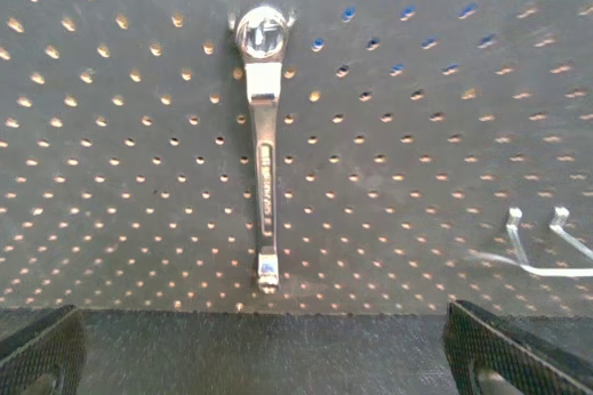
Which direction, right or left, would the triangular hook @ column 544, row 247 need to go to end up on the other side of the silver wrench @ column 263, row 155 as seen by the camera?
left
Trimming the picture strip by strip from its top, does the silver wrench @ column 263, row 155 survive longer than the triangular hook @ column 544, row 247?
no
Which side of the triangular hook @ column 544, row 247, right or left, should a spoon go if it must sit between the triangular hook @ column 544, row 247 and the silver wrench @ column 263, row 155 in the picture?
left
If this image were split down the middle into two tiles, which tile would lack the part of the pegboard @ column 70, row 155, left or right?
right
